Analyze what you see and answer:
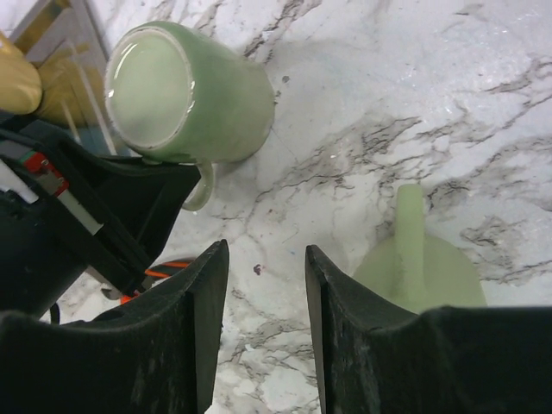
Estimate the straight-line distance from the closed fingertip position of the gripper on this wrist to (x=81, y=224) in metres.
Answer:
0.08

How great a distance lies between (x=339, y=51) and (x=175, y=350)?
0.729 feet

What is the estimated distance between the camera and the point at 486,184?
20.9 centimetres

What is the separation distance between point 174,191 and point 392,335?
0.21 meters

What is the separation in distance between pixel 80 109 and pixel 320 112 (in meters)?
0.27

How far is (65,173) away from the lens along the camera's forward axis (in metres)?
0.14

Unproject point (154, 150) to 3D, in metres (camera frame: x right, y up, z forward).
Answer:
(-0.075, 0.035, 0.203)

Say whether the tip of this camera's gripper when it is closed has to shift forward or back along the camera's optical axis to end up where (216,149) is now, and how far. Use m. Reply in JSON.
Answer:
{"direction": "forward", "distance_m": 0.077}

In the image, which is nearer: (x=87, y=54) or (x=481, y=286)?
(x=481, y=286)

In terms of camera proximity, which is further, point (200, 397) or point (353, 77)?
point (353, 77)

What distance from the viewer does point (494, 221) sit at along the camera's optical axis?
21.0 centimetres

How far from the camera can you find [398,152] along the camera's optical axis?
0.23 metres

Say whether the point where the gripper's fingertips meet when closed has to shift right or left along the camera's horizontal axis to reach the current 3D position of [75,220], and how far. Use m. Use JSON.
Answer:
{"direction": "left", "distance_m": 0.084}

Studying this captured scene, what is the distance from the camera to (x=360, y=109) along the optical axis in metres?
0.23

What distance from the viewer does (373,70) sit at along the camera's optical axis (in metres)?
0.23

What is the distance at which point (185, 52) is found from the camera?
0.18 metres

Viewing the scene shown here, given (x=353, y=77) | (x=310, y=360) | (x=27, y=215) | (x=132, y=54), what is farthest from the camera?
(x=310, y=360)

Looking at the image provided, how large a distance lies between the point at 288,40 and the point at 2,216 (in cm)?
20.9

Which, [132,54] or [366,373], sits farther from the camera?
[132,54]

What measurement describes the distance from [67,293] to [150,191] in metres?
0.30

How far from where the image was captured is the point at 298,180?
26.3cm

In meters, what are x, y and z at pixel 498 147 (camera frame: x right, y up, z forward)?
(0.134, 0.038, 0.204)

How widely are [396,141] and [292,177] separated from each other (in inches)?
3.16

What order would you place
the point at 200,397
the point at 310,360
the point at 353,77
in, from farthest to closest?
the point at 310,360 > the point at 353,77 > the point at 200,397

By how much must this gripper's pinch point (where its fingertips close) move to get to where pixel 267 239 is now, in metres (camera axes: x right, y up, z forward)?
(-0.003, -0.005, 0.132)

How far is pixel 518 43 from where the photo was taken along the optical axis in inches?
7.56

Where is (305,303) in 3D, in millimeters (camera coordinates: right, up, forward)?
(22, -76, 276)
